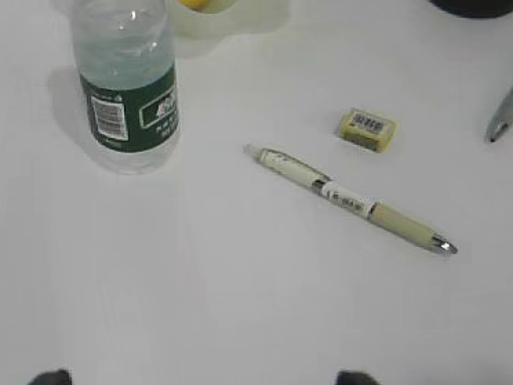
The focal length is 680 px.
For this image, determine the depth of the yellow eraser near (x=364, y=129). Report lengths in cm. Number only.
45.6
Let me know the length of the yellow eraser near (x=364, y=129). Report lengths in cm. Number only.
3.4
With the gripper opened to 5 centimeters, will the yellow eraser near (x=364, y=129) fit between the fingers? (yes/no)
Yes.
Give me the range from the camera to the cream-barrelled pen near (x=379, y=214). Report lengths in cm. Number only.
42.0
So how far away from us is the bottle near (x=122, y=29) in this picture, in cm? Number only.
36.7
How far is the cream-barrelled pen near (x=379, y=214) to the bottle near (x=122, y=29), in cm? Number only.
19.0
